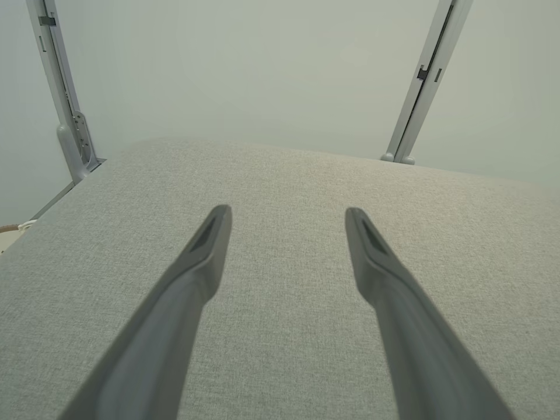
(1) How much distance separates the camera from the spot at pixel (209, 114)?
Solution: I'd say 0.837 meters.
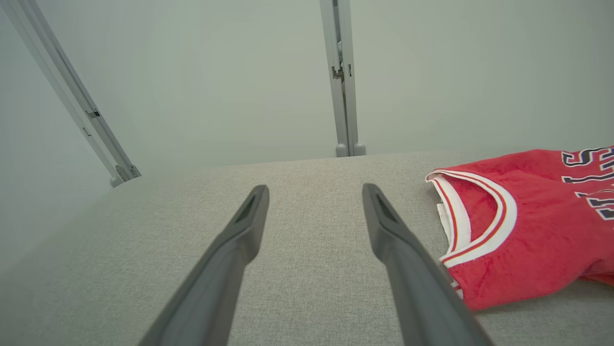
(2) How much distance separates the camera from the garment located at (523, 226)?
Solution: I'd say 0.223 meters.
